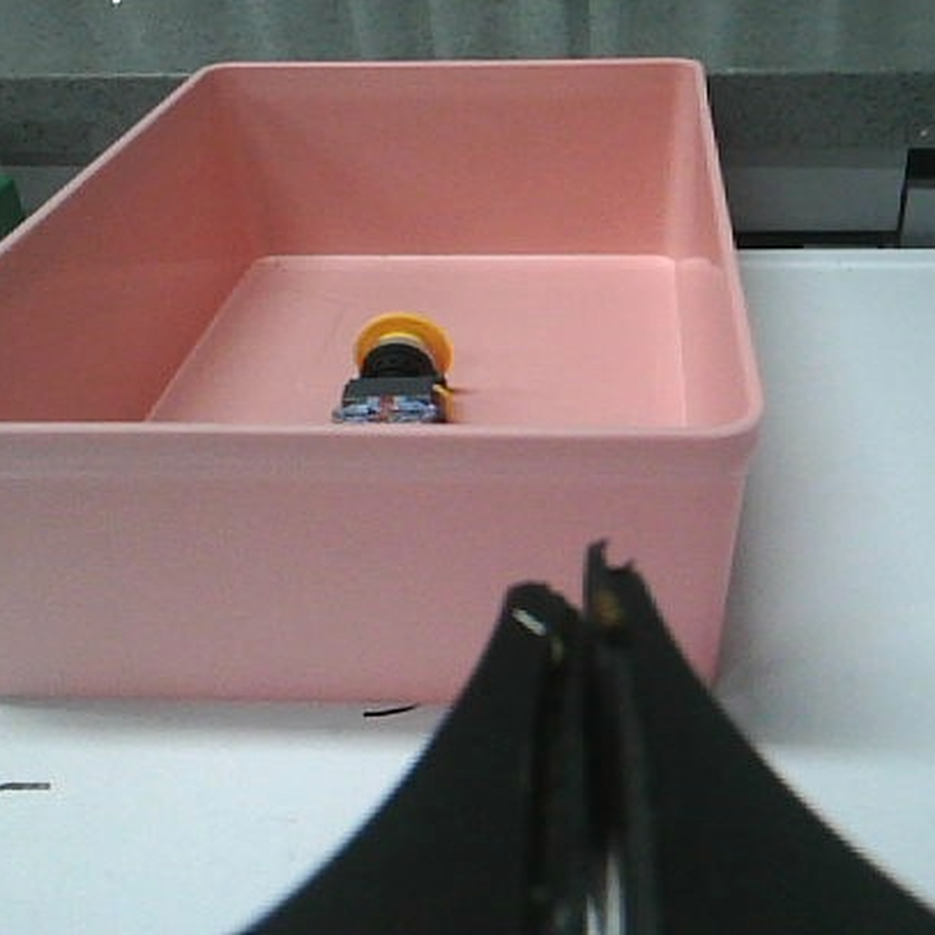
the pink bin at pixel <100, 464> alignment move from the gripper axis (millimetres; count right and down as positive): -117, 53
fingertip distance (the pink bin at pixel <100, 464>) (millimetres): 202
